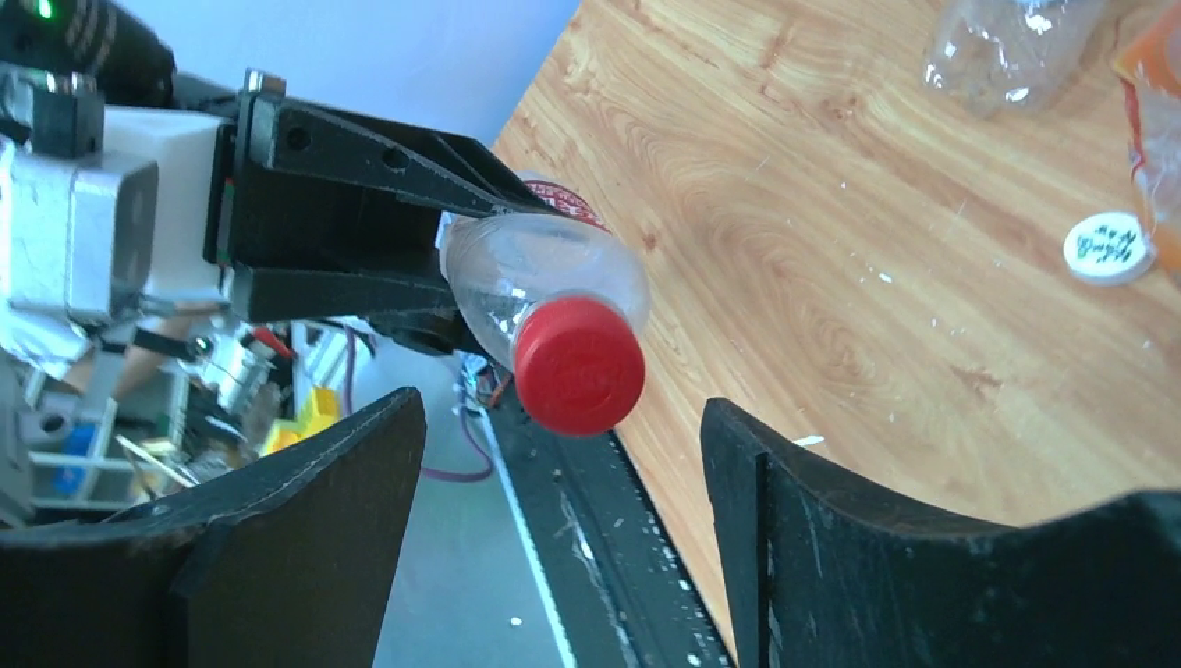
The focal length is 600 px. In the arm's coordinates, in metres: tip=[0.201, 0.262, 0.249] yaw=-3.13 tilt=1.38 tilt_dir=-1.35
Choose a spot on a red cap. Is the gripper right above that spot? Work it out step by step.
Red cap: at (575, 358)
Where the gripper would land: (560, 402)
Offset right in the image: about 0.014 m
Offset up in the image: about 0.006 m
Image right, in the arm's axes = (cos(yaw), sin(yaw)) = (cos(-3.13), sin(-3.13)) = (-1.000, -0.012)
Image up, in the arm's axes = (-sin(yaw), cos(yaw)) = (0.012, -1.000)
Move = offset right * image right + offset up * image up = 0.014 * (-1.000, -0.012) + 0.006 * (0.012, -1.000) = (-0.014, -0.006) m
Target = tip + move = (0.201, 0.262) + (-0.014, -0.006) = (0.187, 0.256) m
Length of the move = sqrt((-0.014)^2 + (-0.006)^2) = 0.015 m
Lined up (within 0.02 m)? 0.015 < 0.02, so yes
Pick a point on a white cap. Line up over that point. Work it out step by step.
White cap: at (1109, 253)
Where the gripper would land: (560, 402)
Offset right in the image: about 0.102 m
Offset up in the image: about 0.088 m
Image right, in the arm's axes = (cos(yaw), sin(yaw)) = (cos(-3.13), sin(-3.13)) = (-1.000, -0.012)
Image up, in the arm's axes = (-sin(yaw), cos(yaw)) = (0.012, -1.000)
Move = offset right * image right + offset up * image up = 0.102 * (-1.000, -0.012) + 0.088 * (0.012, -1.000) = (-0.101, -0.089) m
Target = tip + move = (0.201, 0.262) + (-0.101, -0.089) = (0.100, 0.173) m
Length of the move = sqrt((-0.101)^2 + (-0.089)^2) = 0.135 m
Lined up before moving (within 0.02 m)? 0.135 >= 0.02, so no
